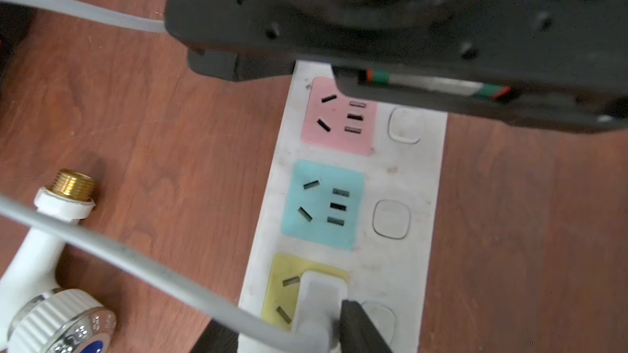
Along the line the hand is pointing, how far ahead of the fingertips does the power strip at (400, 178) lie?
4.6 cm
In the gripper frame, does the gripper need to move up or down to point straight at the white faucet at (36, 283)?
down
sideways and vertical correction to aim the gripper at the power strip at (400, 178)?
4.6 cm to the right; 2.8 cm up
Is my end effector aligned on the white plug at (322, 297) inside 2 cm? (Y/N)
Y
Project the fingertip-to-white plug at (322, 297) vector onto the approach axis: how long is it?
1.2 cm
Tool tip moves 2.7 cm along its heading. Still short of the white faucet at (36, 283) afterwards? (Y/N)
Y
